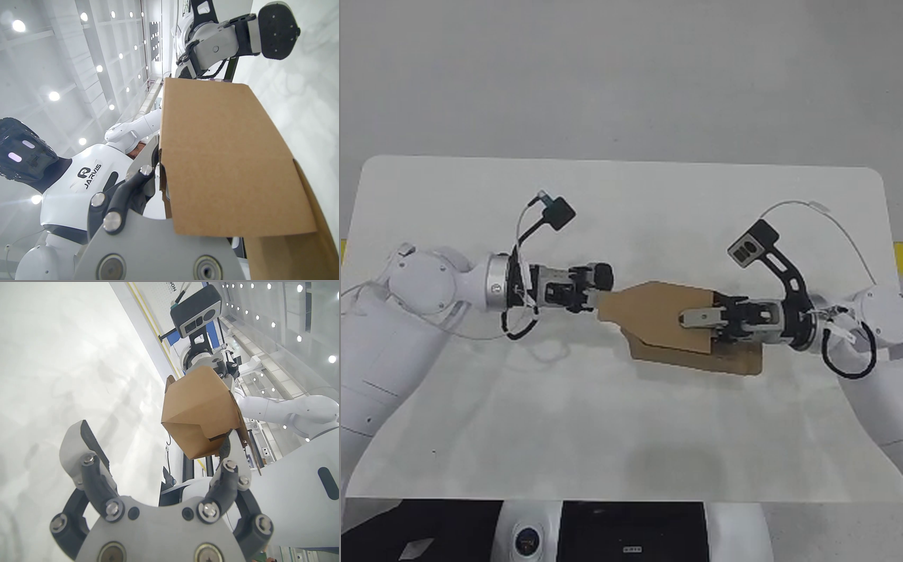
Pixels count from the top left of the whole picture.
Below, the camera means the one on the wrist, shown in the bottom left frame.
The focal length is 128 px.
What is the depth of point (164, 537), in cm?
4.9
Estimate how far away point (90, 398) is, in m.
0.24
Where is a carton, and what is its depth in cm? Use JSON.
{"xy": [197, 415], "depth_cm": 12.7}
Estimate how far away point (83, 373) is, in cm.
24.2
